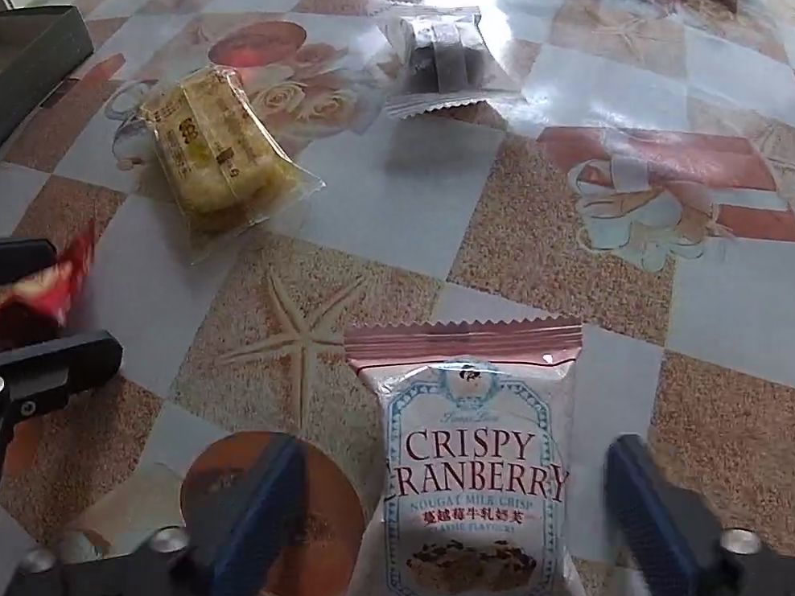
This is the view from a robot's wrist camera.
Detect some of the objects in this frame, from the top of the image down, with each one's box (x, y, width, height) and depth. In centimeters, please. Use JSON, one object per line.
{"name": "clear wrapped dark snack", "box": [384, 6, 135, 111], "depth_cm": 15.7}
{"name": "yellow wrapped snack", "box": [140, 66, 183, 170], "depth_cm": 14.5}

